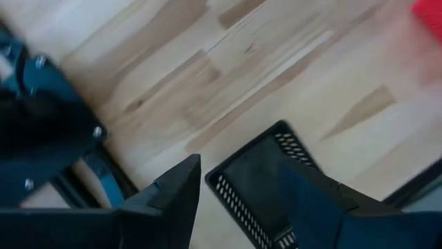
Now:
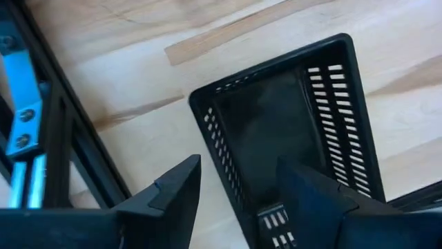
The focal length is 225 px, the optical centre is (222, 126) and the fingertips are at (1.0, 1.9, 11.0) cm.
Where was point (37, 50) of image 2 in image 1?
[114, 169]
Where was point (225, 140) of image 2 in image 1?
[235, 193]
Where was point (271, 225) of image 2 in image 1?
[284, 246]
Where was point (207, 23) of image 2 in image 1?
[205, 124]
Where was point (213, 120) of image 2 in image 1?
[224, 183]
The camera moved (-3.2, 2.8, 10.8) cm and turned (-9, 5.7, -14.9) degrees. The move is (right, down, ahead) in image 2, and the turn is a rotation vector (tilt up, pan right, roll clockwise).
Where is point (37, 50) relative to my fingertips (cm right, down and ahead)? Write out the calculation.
In image 1: (114, 169)
Lens distortion: small
With the camera's turn undone = (114, 169) rotated by (9, -5.7, 14.9) degrees = (83, 101)
Disparity in y = 101 - 50 = 51 px
Pixels from centre = 101 - 126 = -25 px
Depth = (focal length × move down - pixels from centre × move ahead) / disparity = (225 × 2.8 - (-25) × 10.8) / 51 = (630 - (-270)) / 51 = 900 / 51 = 17.6 cm
Right of the camera ≈ -14.7 cm
Down from the camera ≈ -6.1 cm
Offset = (right, down, depth) - fingertips = (-14.7, -6.1, 17.6) - (1.0, 1.9, 11.0) = (-15.7, -8.0, 6.6) cm
Would the fingertips close on that exact spot? no
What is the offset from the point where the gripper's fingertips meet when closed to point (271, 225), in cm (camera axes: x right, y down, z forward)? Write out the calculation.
In image 1: (284, 246)
Lens distortion: small
With the camera's turn undone = (284, 246) rotated by (9, -5.7, 14.9) degrees = (232, 211)
Disparity in x = 232 - 271 = -39 px
Pixels from centre = 232 - 222 = 10 px
Depth = (focal length × move right - pixels from centre × move ahead) / disparity = (225 × (-3.2) - 10 × 10.8) / (-39) = (-720 - 108) / (-39) = -828 / (-39) = 21.2 cm
Right of the camera = (x - centre x) × depth / focal length = (271 - 222) × 21.2 / 225 = 4.6 cm
Down from the camera = (y - centre y) × depth / focal length = (225 - 126) × 21.2 / 225 = 9.3 cm
Offset = (right, down, depth) - fingertips = (4.6, 9.3, 21.2) - (1.0, 1.9, 11.0) = (3.6, 7.4, 10.2) cm
Would the fingertips close on that exact spot? no
